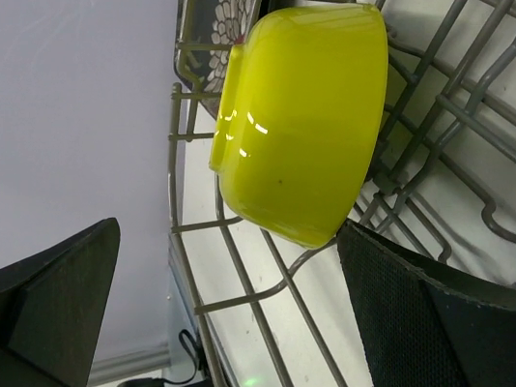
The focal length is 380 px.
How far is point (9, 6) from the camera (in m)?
0.45
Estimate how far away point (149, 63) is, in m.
0.54
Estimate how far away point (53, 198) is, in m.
0.58
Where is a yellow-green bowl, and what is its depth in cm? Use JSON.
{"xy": [305, 84], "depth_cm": 12.9}
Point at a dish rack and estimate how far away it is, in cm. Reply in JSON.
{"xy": [463, 106], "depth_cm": 14.9}
